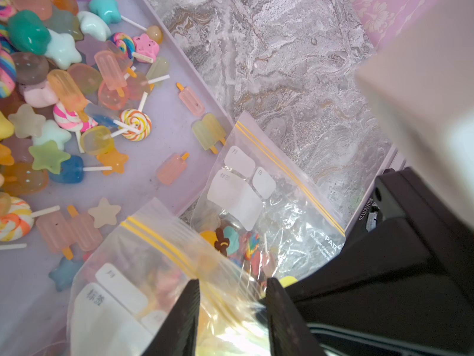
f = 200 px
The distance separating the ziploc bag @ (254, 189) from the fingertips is 0.095 meters.
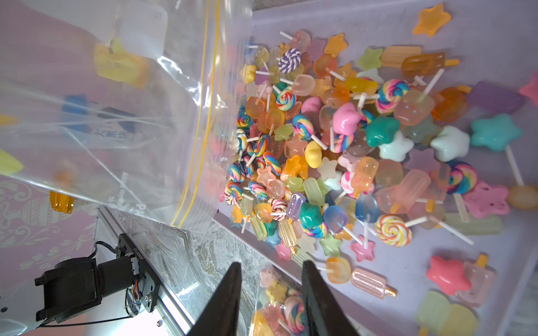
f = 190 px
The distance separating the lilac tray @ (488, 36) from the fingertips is 0.209 meters.
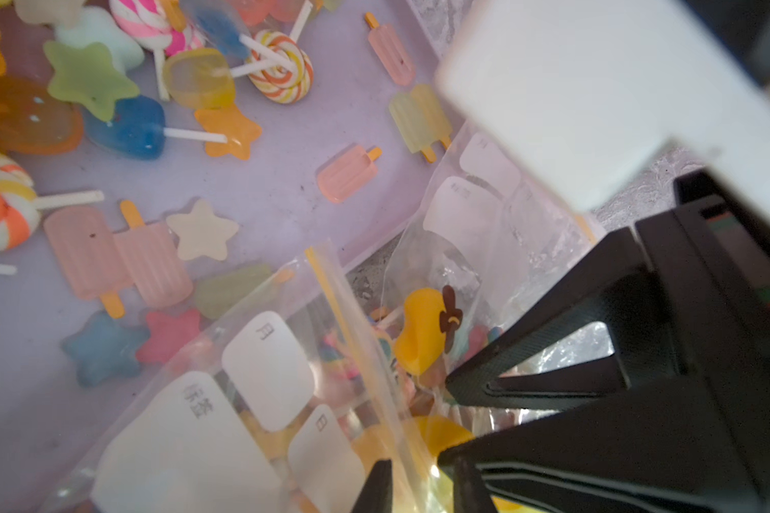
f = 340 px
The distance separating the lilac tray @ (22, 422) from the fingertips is 0.120 meters.
